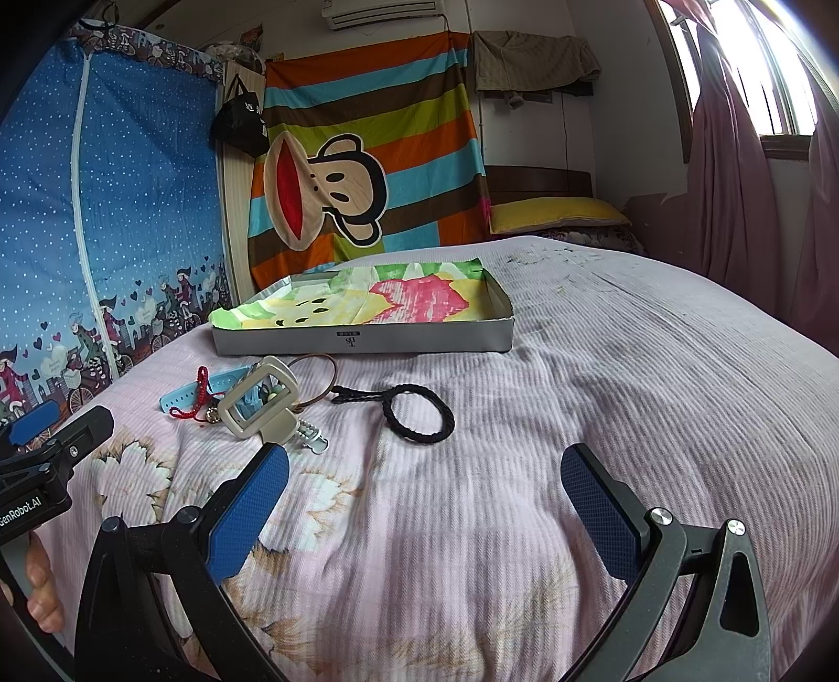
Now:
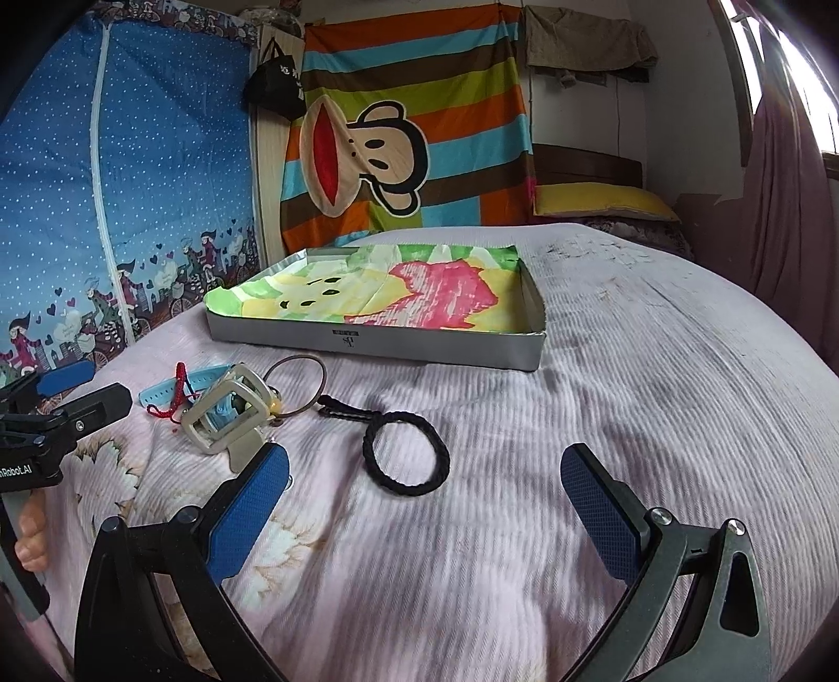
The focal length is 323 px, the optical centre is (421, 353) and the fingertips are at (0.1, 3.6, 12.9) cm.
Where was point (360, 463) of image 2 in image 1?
[382, 423]
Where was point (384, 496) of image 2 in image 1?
[407, 446]
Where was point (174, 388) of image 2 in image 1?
[196, 391]
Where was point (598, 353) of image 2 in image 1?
[559, 331]
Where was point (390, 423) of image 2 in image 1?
[401, 393]
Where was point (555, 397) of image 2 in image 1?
[528, 364]
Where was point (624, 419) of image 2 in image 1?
[587, 372]
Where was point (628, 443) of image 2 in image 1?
[593, 386]
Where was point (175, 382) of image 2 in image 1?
[196, 386]
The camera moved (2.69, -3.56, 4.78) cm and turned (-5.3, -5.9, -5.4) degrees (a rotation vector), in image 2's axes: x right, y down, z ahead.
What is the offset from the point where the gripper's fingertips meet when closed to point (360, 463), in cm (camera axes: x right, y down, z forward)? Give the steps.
In image 1: (382, 423)
Lens distortion: small
With the camera's turn undone = (382, 423) rotated by (5.3, 5.9, 5.4) degrees = (411, 390)
Parallax in y = 390 - 463 = -73 px
Pixels from centre = 390 - 353 = 37 px
Depth = (focal length · move down - pixels from centre · move ahead) / parallax = (323 · (-3.56) - 37 · 4.78) / (-73) = (-1149.88 - 176.86) / (-73) = -1326.74 / (-73) = 18.2 cm
Right of the camera ≈ -3.6 cm
Down from the camera ≈ 6.5 cm
Offset = (right, down, depth) - fingertips = (-3.6, 6.5, 18.2) - (0.1, 3.6, 12.9) = (-3.7, 2.9, 5.3) cm
Would closing now pinch that exact spot? no
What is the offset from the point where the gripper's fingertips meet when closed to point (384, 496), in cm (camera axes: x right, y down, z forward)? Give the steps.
In image 1: (407, 446)
Lens distortion: too large to triangulate
Estimated depth ≈ 15.9 cm
Right of the camera ≈ -1.9 cm
Down from the camera ≈ 7.6 cm
Offset = (right, down, depth) - fingertips = (-1.9, 7.6, 15.9) - (0.1, 3.6, 12.9) = (-2.0, 4.0, 3.0) cm
Would closing now pinch that exact spot? no
